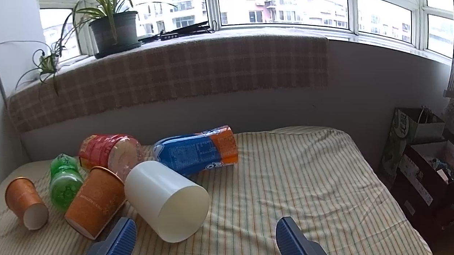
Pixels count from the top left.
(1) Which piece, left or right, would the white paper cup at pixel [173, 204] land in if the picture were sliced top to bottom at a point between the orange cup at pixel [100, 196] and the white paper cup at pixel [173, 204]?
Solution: right
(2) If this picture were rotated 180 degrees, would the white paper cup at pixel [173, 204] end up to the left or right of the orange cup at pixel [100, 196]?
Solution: left
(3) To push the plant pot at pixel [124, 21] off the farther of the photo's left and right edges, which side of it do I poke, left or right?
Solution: left
